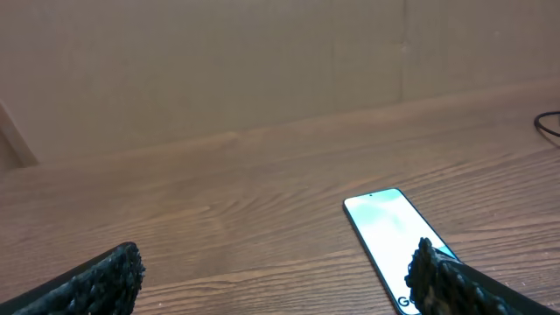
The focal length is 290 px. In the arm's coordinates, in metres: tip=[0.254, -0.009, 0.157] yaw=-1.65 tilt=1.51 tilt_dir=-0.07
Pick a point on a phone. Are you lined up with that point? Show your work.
Phone: at (389, 224)
Going straight down, the gripper lands: below the picture
Gap right in the picture ~ 0.102 m
Gap up in the picture ~ 0.171 m
Picture right, in the arm's axes = (cos(yaw), sin(yaw)) = (cos(-1.65), sin(-1.65)) = (-0.079, -0.997)
Picture up, in the arm's axes = (-sin(yaw), cos(yaw)) = (0.997, -0.079)
Move = gap right * picture right + gap up * picture up = 0.102 * (-0.079, -0.997) + 0.171 * (0.997, -0.079) = (0.162, -0.115) m
Target = tip + move = (0.254, -0.009) + (0.162, -0.115) = (0.416, -0.124) m
Length of the move = sqrt(0.162**2 + (-0.115)**2) = 0.199 m
Lined up (within 0.02 m)? 0.199 >= 0.02, so no
